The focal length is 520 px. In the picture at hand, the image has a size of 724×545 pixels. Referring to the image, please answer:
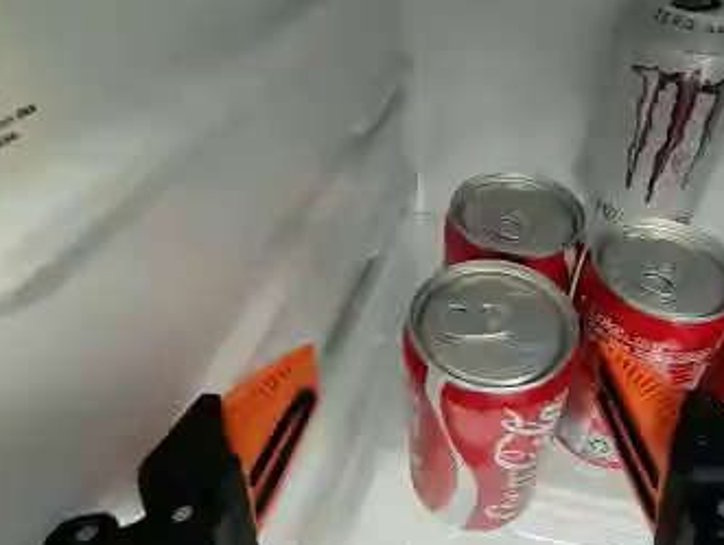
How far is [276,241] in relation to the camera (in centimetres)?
20.9

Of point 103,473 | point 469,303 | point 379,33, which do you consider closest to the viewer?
point 103,473

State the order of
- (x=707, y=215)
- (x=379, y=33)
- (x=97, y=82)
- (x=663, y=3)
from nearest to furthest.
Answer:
(x=97, y=82) < (x=663, y=3) < (x=379, y=33) < (x=707, y=215)

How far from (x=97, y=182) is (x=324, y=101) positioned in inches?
4.79

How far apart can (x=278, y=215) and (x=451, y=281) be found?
7.4 centimetres

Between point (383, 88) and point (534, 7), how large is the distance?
99 mm

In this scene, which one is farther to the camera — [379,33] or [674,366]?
[379,33]

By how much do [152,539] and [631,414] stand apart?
0.413ft

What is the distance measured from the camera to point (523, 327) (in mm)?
157

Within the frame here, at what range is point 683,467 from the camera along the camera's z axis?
0.109 meters

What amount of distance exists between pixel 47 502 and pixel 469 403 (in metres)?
0.102

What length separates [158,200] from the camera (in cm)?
14.4

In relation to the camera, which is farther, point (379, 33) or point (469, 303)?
point (379, 33)

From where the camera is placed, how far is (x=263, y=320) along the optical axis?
20.9 centimetres

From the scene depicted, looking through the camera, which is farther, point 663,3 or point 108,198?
point 663,3

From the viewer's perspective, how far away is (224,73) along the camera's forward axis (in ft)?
0.527

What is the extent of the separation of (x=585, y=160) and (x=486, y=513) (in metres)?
0.230

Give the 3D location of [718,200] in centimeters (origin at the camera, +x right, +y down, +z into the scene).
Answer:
(23.7, -4.8, 31.2)

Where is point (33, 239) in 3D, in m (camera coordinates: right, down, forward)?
(-0.063, -0.007, 0.113)

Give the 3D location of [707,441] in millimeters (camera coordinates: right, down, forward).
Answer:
(81, 40, 111)

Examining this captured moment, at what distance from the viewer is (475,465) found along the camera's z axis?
16.9cm

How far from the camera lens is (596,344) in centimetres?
17.6

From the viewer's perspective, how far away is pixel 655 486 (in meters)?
0.127
